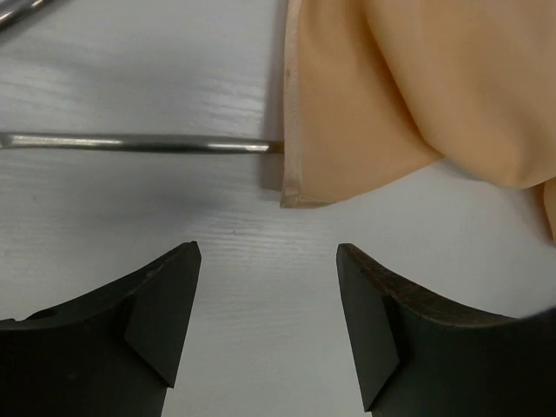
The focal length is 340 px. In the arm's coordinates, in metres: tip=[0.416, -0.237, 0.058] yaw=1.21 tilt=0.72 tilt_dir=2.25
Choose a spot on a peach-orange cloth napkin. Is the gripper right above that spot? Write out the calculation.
Peach-orange cloth napkin: pixel (400, 84)
Going straight down, the gripper lands at: (237, 222)
Gap right in the image ~ 0.091 m
Gap up in the image ~ 0.073 m
Image right, in the arm's axes = (cos(yaw), sin(yaw)) = (cos(1.21), sin(1.21)) = (0.353, 0.936)
Image up, in the arm's axes = (-sin(yaw), cos(yaw)) = (-0.936, 0.353)
Move = gap right * image right + gap up * image up = 0.091 * (0.353, 0.936) + 0.073 * (-0.936, 0.353) = (-0.036, 0.111) m
Goal = tip + move = (0.416, -0.237) + (-0.036, 0.111) = (0.380, -0.126) m
Distance to move = sqrt((-0.036)**2 + 0.111**2) = 0.117 m
Lined up (within 0.02 m)? 0.117 >= 0.02, so no
